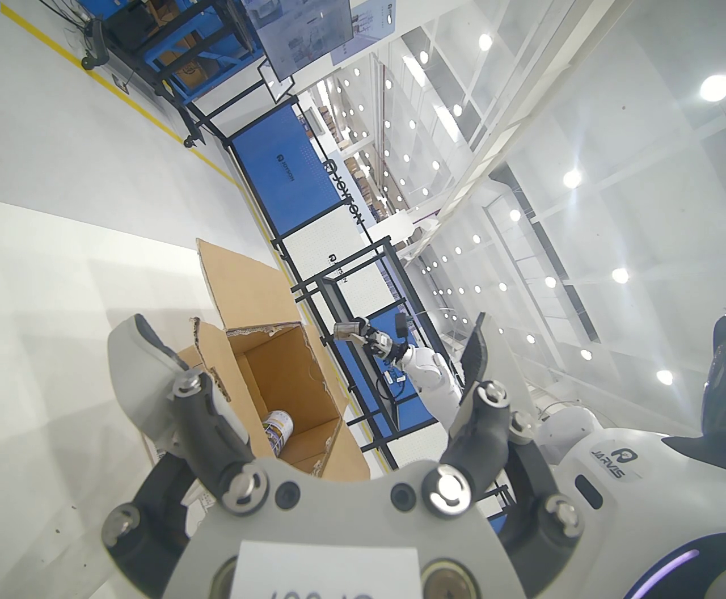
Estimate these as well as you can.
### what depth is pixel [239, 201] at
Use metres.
About 3.112 metres

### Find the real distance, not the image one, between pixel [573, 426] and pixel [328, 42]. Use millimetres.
About 3302 millimetres

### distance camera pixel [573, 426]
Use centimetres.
About 56.0 centimetres

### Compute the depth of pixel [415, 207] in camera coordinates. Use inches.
About 212.8 inches

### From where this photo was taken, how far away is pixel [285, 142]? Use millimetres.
About 3460 millimetres

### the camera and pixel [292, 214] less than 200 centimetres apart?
No

